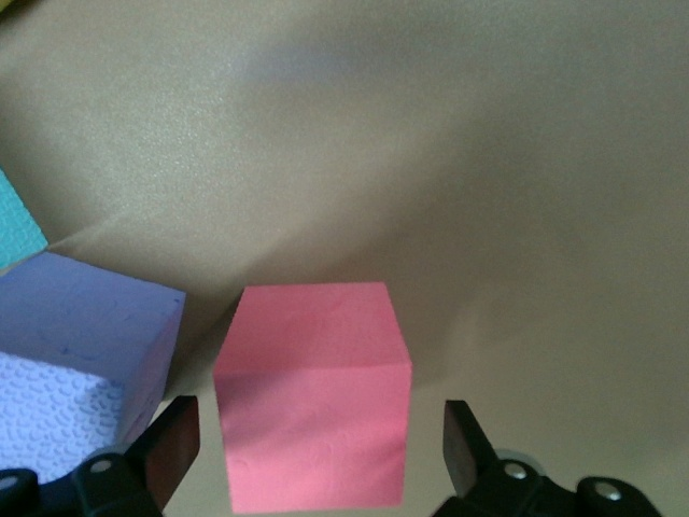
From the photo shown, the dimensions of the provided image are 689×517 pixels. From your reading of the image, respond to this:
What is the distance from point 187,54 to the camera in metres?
0.14

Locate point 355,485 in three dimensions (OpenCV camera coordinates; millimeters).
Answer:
(3, 74, 139)

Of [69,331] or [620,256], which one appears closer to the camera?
[69,331]

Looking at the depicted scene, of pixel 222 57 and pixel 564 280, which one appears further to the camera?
pixel 564 280

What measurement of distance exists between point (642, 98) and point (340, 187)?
11.9cm

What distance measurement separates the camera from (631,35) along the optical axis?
14.9cm

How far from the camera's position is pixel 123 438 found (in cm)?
13.6

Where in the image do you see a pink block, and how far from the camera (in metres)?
(313,393), 0.126 metres

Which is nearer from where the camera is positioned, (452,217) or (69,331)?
(69,331)

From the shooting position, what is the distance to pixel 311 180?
0.532ft

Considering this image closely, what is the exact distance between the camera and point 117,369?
4.88 inches

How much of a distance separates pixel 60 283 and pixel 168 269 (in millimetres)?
38

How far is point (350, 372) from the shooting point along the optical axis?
124 mm

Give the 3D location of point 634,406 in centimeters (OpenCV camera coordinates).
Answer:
(14.5, 7.2, 20.8)

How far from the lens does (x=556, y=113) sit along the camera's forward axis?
15.7 cm

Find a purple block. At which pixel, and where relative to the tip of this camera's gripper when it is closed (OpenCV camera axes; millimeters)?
(81, 357), offset (-70, -34, -40)

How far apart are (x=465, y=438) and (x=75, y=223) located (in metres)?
0.16

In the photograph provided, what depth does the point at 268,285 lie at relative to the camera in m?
0.18

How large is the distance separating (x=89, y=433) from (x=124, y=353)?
0.97 inches
